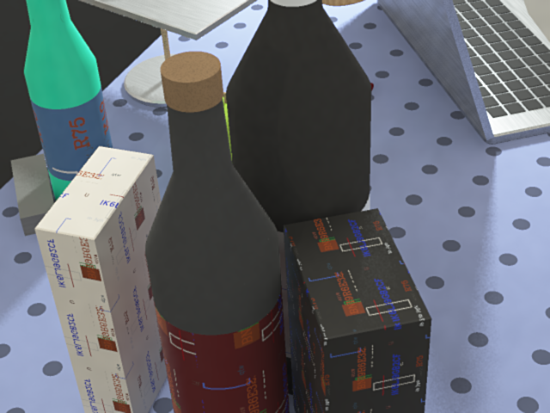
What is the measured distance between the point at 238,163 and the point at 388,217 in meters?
0.285

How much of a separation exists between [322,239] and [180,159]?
0.113 m

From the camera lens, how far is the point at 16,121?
2453mm

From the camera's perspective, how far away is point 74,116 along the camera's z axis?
79.9cm

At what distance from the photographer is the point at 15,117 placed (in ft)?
8.102

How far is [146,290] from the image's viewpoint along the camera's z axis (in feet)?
2.124

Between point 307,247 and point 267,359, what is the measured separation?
7.1 centimetres

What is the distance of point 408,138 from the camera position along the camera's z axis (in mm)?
934

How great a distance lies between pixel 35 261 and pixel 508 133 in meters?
0.452

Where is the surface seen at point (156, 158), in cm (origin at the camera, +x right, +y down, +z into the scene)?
(-11.4, -4.6, 92.8)

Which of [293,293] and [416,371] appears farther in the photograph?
[293,293]

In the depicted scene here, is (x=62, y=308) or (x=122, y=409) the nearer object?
(x=62, y=308)

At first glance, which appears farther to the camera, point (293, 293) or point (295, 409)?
point (295, 409)

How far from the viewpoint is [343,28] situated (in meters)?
1.108

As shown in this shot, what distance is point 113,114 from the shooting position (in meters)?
0.992

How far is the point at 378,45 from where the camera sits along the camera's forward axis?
1075 millimetres

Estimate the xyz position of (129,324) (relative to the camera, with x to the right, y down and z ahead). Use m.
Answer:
(-0.096, 0.078, 0.629)
